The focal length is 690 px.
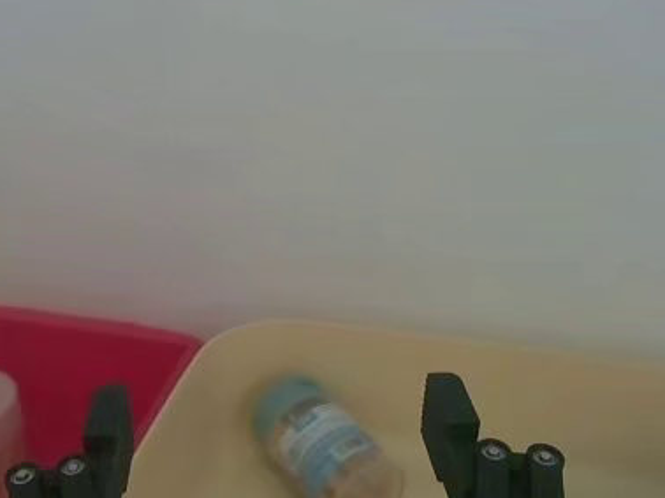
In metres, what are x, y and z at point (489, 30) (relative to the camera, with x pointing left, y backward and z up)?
(-0.076, -0.353, 0.107)

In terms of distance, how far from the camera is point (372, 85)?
1.232 ft

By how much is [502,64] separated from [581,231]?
102 millimetres

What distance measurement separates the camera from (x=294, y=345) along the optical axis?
416 millimetres

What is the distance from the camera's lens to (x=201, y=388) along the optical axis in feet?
1.221

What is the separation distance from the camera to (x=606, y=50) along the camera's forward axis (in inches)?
13.75

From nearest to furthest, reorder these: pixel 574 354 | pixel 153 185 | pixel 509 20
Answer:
1. pixel 509 20
2. pixel 574 354
3. pixel 153 185

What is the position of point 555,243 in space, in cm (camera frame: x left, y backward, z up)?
(-12.2, -39.8, 0.3)

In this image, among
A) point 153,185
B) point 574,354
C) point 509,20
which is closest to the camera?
point 509,20

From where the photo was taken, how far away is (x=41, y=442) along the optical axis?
40.6cm

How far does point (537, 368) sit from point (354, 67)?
0.635ft

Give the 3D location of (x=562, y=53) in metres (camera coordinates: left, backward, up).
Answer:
(-0.110, -0.353, 0.095)

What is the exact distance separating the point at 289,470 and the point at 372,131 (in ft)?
0.631

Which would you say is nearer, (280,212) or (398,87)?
(398,87)

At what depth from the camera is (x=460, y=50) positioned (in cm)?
36.0

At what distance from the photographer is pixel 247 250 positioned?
0.435 m

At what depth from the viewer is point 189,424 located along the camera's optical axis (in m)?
0.357

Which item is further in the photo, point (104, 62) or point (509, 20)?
point (104, 62)

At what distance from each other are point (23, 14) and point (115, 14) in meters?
0.058

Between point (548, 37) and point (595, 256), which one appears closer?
point (548, 37)

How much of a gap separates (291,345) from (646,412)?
0.199 meters

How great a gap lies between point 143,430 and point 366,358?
0.149m

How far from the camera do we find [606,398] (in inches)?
15.58
